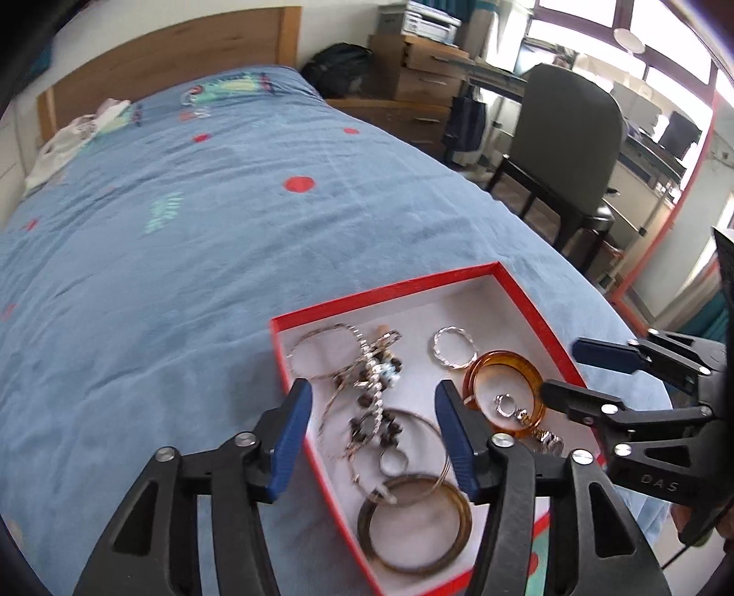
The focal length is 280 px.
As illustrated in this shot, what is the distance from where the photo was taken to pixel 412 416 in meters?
0.19

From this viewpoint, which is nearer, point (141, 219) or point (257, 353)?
point (257, 353)

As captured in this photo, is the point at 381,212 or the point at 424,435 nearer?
the point at 424,435

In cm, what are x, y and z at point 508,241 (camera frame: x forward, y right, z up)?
(33.5, 17.9, 9.4)

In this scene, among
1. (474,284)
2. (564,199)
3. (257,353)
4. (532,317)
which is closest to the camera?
(257,353)

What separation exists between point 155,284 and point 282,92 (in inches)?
40.94

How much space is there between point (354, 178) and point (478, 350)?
0.975 feet

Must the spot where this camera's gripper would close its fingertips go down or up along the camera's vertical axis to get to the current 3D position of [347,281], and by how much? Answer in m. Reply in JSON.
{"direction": "up", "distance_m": 0.063}

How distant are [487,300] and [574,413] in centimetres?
15.4

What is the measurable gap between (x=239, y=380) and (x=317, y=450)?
0.242ft

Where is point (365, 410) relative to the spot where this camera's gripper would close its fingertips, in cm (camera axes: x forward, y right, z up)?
(5.4, -0.5, -3.2)

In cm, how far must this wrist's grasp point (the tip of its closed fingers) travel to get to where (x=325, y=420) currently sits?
6.9

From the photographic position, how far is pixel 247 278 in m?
0.24

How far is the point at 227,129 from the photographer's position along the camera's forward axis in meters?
0.51

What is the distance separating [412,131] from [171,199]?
60.63 inches

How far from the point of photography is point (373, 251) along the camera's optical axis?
28.1 cm

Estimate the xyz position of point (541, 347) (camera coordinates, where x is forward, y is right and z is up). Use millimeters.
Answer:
(215, 147, -31)

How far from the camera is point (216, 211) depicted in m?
0.30

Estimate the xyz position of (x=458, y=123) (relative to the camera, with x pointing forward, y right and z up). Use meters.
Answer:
(1.249, 0.467, 1.037)

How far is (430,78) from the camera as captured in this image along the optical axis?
3.820 ft

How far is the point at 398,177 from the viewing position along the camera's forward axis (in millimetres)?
400

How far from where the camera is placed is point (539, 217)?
4.683 ft

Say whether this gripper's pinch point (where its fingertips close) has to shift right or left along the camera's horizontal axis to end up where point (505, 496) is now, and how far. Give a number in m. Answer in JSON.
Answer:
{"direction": "right", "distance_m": 0.032}

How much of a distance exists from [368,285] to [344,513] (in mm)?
186

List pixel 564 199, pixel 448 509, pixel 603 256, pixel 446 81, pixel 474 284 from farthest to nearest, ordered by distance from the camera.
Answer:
1. pixel 446 81
2. pixel 603 256
3. pixel 564 199
4. pixel 474 284
5. pixel 448 509

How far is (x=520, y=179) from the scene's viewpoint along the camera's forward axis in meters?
0.84
